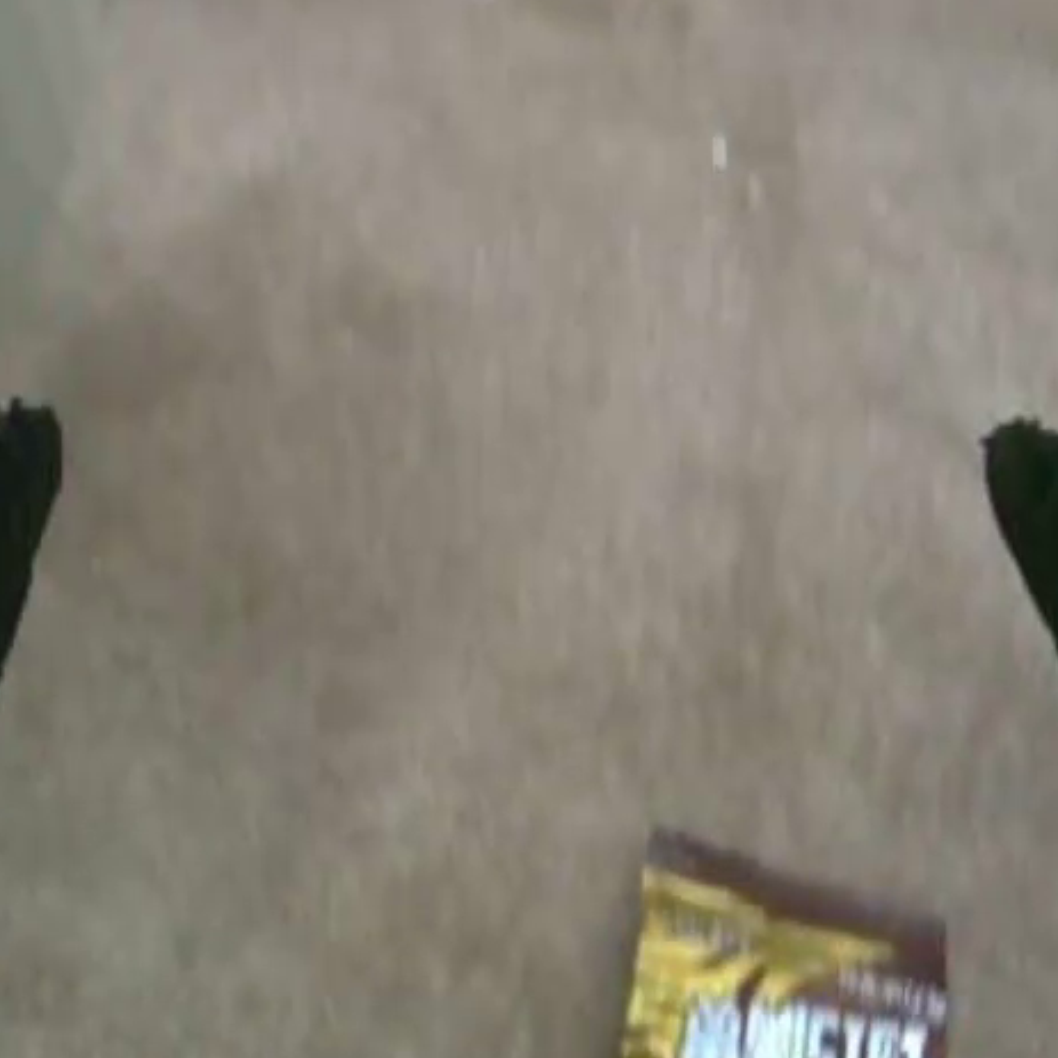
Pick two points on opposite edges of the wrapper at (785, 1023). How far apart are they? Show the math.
Real size ≈ 7.8 cm
Edge pixels: (626, 1000), (947, 1047)
Apparent size = √((947 − 626)² + (1047 − 1000)²) = 324 px
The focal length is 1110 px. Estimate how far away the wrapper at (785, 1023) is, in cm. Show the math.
Depth = focal length × real size ÷ apparent size = 1110 × 7.8 ÷ 324 = 26.7 cm
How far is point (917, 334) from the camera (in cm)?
44.4
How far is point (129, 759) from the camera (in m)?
0.351
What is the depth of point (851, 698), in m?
0.341
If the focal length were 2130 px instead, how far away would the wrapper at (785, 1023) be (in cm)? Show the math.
Depth = focal length × real size ÷ apparent size = 2130 × 7.8 ÷ 324 = 51.3 cm
